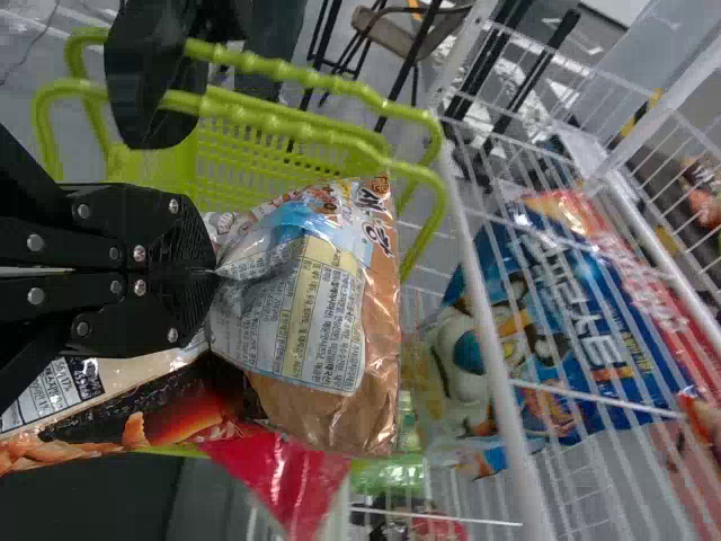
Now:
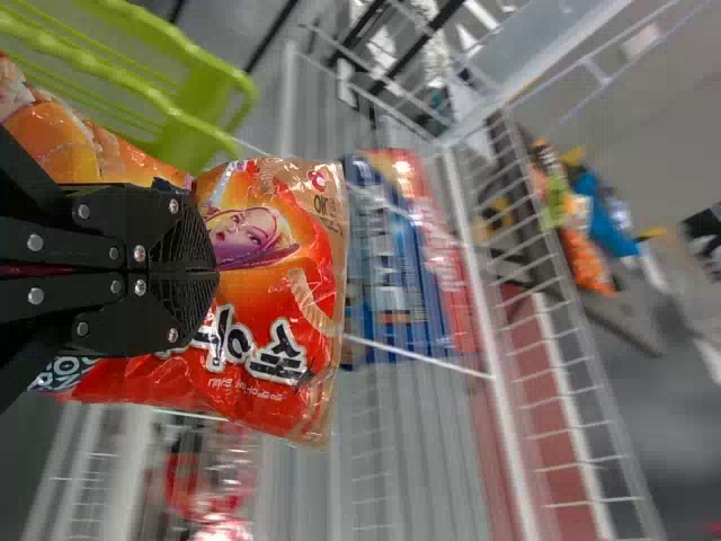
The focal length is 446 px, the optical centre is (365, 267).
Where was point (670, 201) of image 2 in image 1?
out of view
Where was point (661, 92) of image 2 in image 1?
out of view
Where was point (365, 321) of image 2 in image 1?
[571, 382]
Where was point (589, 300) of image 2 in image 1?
out of view
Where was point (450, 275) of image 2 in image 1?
[668, 313]
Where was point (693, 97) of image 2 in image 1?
out of view
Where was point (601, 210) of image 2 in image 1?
out of view
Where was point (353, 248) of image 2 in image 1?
[537, 301]
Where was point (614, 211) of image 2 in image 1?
out of view
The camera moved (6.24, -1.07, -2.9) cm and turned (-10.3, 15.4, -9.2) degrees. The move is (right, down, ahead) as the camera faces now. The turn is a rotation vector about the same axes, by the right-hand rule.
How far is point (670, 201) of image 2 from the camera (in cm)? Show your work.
Match in image 1: out of view, so can't triangulate
Depth ≈ 201.9 cm
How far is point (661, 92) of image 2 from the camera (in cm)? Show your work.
Match in image 1: out of view, so can't triangulate
Depth ≈ 161.8 cm
